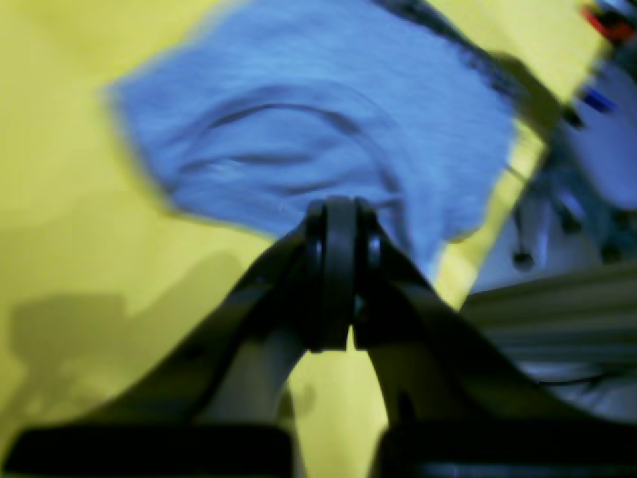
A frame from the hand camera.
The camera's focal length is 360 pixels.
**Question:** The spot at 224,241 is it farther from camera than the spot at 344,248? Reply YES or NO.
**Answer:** YES

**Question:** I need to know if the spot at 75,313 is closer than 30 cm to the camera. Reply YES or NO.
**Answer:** YES

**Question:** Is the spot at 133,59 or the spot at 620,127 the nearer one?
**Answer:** spot at 133,59

